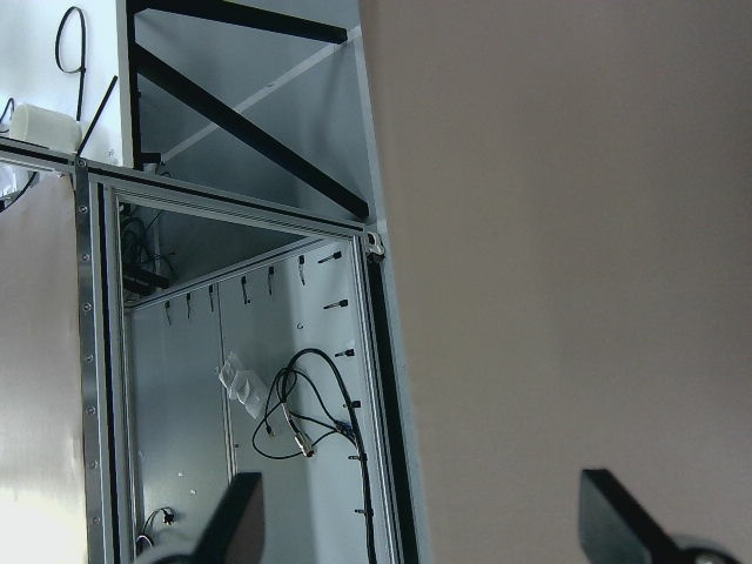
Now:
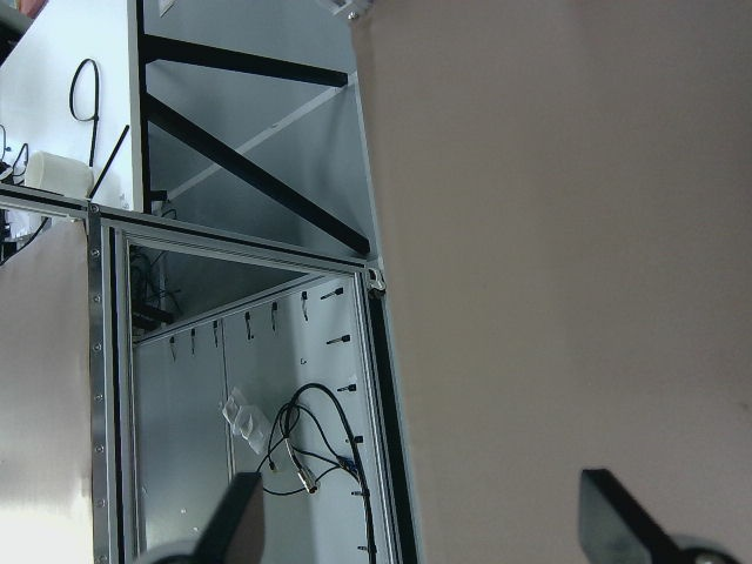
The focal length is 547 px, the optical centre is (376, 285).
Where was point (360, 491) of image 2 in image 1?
[357, 456]
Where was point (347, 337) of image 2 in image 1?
[345, 302]
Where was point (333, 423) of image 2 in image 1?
[330, 388]
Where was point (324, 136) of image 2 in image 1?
[323, 95]
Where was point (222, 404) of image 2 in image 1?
[219, 369]
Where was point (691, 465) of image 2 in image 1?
[712, 432]
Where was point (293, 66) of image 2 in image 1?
[290, 18]
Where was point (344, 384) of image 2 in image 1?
[342, 349]
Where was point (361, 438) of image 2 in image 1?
[358, 403]
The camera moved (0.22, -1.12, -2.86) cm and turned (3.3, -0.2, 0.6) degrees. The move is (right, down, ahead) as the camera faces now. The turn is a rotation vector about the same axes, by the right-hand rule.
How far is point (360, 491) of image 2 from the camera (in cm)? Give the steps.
Match in image 1: (357, 456)
Lens distortion: small
Corrected for the turn = (357, 456) rotated by (-3.3, 0.2, -0.6) degrees = (361, 491)
Shift in x = 361 − 360 = 1 px, too small to triangulate
Depth by eye ≈ 130.9 cm
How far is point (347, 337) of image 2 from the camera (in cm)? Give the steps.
Match in image 1: (345, 302)
Lens distortion: small
Corrected for the turn = (345, 302) rotated by (-3.3, 0.2, -0.6) degrees = (347, 334)
Shift in y = 334 − 337 = -3 px, too small to triangulate
Depth by eye ≈ 138.5 cm
